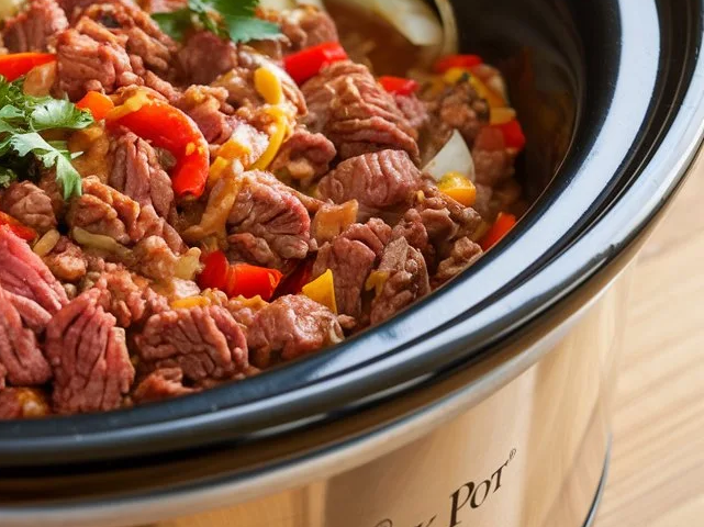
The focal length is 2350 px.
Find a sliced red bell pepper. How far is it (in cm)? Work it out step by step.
Position in the image: (172, 141)
Edges: (140, 107), (205, 180)
Apparent size = √((205 − 140)² + (180 − 107)²) = 98 px
True size ≈ 2.9 cm
Distance from the camera = focal length × true size ÷ apparent size = 2350 × 2.9 ÷ 98 = 69.5 cm
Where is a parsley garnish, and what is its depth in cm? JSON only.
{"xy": [14, 133], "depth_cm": 67.2}
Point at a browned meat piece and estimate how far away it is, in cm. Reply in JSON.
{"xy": [2, 265], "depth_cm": 63.8}
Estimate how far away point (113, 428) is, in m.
0.541
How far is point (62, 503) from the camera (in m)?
0.543
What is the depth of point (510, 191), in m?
0.734
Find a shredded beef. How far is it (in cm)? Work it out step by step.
Position in the image: (87, 357)
Edges: (79, 294), (95, 411)
Apparent size = √((95 − 79)² + (411 − 294)²) = 118 px
True size ≈ 3.1 cm
Distance from the camera = focal length × true size ÷ apparent size = 2350 × 3.1 ÷ 118 = 61.7 cm
